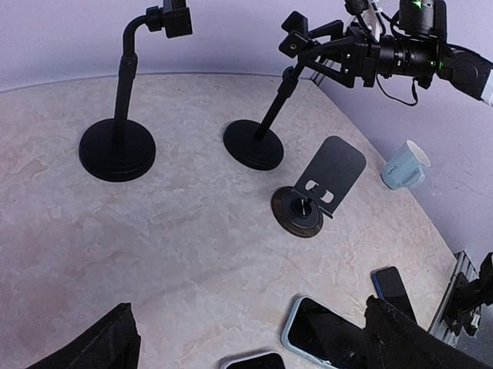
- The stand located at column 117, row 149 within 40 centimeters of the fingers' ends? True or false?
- True
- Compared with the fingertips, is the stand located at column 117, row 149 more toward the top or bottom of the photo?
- Top
